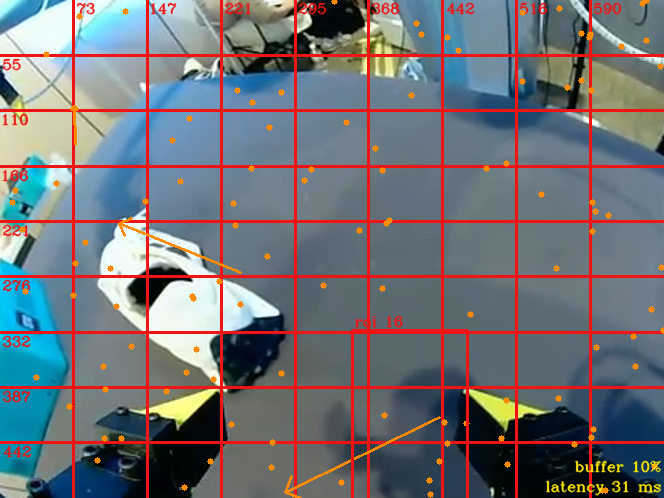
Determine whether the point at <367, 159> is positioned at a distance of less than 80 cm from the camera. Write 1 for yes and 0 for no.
1
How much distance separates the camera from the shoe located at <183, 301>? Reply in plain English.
The depth of the shoe located at <183, 301> is 20.5 cm.
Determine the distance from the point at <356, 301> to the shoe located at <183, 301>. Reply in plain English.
Straight-line distance, the point at <356, 301> to the shoe located at <183, 301>: 14.5 cm.
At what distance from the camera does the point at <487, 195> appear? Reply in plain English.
The point at <487, 195> sits 28.9 cm from the camera.
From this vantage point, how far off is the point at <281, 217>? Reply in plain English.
The depth of the point at <281, 217> is 36.4 cm.
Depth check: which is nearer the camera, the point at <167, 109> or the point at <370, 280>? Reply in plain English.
Depth-wise, of the point at <167, 109> and the point at <370, 280>, the nearer is the point at <370, 280>.
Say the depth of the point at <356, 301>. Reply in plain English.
The depth of the point at <356, 301> is 28.4 cm.
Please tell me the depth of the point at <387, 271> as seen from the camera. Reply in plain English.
The distance between the lens and the point at <387, 271> is 28.7 cm.
